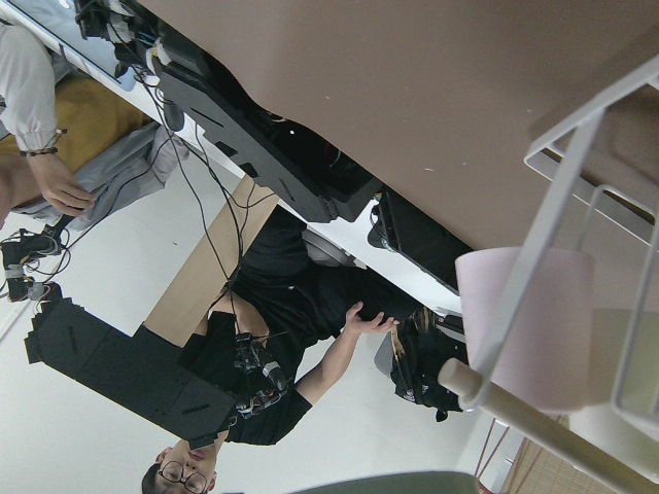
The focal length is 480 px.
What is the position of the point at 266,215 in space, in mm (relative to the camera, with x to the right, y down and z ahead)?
(-139, -75, 1042)

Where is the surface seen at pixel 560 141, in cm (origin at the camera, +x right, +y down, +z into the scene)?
(14.2, -6.7, 29.4)

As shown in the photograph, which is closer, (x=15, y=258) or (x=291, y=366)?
(x=15, y=258)

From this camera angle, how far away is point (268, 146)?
0.491m

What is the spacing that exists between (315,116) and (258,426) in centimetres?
130.1

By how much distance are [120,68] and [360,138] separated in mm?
483

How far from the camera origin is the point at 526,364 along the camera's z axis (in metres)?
0.240

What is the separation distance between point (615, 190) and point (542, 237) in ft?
0.353

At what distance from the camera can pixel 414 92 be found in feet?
1.093

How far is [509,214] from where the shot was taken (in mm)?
410

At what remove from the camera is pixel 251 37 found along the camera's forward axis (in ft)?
1.252

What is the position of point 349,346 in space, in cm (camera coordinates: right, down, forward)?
(6.2, 31.0, 153.5)

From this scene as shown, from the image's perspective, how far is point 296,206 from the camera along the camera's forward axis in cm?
60.6

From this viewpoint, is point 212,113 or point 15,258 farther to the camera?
point 15,258

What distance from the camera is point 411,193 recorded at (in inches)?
18.66

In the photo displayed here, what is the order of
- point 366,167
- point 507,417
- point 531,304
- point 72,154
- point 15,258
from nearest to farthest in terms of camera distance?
1. point 507,417
2. point 531,304
3. point 366,167
4. point 15,258
5. point 72,154

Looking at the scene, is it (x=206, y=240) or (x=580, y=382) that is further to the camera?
(x=206, y=240)

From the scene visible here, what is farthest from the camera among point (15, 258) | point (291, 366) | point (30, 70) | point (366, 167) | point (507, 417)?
point (291, 366)

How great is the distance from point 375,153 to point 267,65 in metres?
0.122

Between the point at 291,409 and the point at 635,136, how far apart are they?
146.6cm

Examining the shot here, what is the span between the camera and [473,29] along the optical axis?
0.259 meters

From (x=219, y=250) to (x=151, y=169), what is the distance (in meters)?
0.576

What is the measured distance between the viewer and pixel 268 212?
104.5cm
